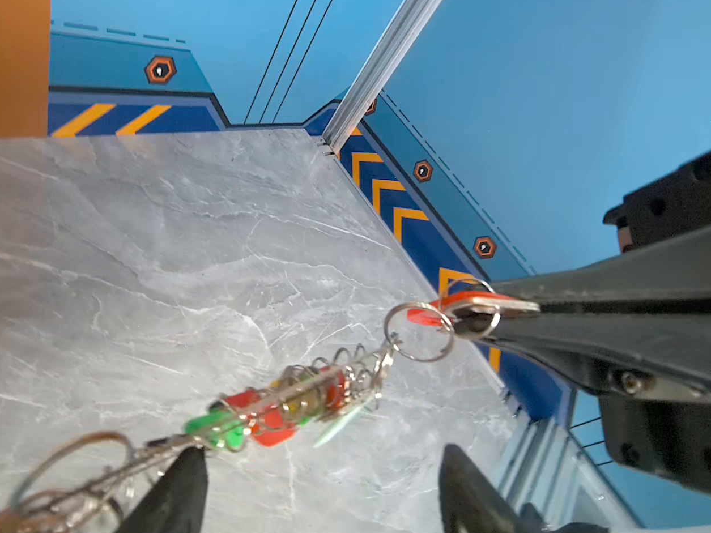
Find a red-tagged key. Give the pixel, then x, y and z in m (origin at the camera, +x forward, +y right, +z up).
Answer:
(451, 305), at (0.120, 0.029, -0.011)

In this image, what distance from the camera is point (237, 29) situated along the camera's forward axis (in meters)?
0.54

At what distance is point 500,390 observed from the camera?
2.520 ft

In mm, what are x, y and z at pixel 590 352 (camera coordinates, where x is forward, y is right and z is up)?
(119, 68, -23)

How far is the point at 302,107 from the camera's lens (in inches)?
30.84

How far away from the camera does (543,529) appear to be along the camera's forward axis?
0.07m

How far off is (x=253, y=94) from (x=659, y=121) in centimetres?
64.0

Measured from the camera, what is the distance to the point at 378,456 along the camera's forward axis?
0.52 m

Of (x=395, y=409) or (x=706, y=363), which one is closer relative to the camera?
(x=706, y=363)

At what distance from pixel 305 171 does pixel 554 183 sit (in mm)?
457

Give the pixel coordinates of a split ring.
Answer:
(417, 331)

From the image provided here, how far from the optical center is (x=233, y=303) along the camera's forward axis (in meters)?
0.51

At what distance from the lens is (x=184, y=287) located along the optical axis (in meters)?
0.48

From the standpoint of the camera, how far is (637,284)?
0.12 metres

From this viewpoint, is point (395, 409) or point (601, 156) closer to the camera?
point (395, 409)

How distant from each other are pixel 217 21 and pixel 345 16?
25.1 centimetres

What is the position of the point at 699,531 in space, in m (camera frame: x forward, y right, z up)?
(0.411, 0.329, -0.238)

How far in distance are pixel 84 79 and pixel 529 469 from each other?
860 millimetres

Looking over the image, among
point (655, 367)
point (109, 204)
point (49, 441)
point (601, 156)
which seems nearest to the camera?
point (655, 367)
